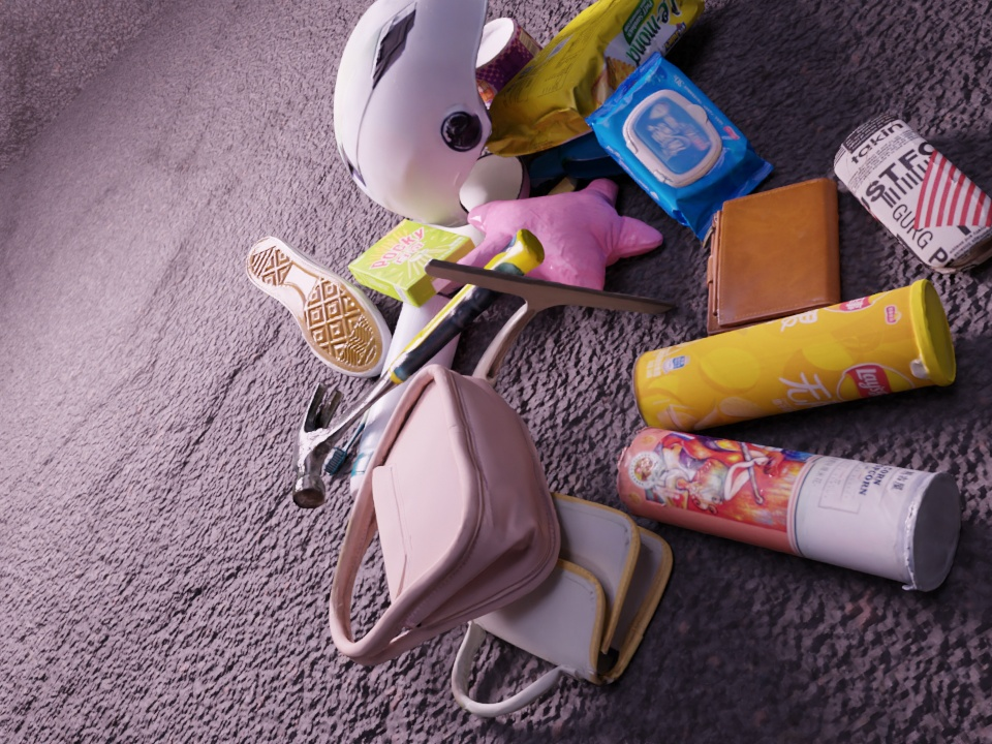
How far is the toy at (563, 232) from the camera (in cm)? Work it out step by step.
Opposite edges: (470, 210), (660, 245)
Actual size across the line of sight ≈ 18.0 cm
Apparent size = √((660 − 470)² + (245 − 210)²) = 193 px
Focal length ≈ 950 px
Depth = focal length × actual size / apparent size = 950 × 18.0 / 193 = 88.6 cm
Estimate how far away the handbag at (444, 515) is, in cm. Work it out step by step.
Opposite edges: (429, 367), (429, 640)
Actual size across the line of sight ≈ 21.4 cm
Apparent size = 640 − 367 = 273 px
Depth = focal length × actual size / apparent size = 950 × 21.4 / 273 = 74.5 cm
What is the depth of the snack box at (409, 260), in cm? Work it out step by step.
Opposite edges: (349, 269), (474, 244)
Actual size across the line of sight ≈ 13.3 cm
Apparent size = √((474 − 349)² + (269 − 244)²) = 127 px
Depth = focal length × actual size / apparent size = 950 × 13.3 / 127 = 99.5 cm
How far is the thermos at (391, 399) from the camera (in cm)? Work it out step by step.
Opposite edges: (421, 305), (354, 495)
Actual size across the line of sight ≈ 19.7 cm
Apparent size = √((421 − 354)² + (495 − 305)²) = 201 px
Depth = focal length × actual size / apparent size = 950 × 19.7 / 201 = 93.1 cm
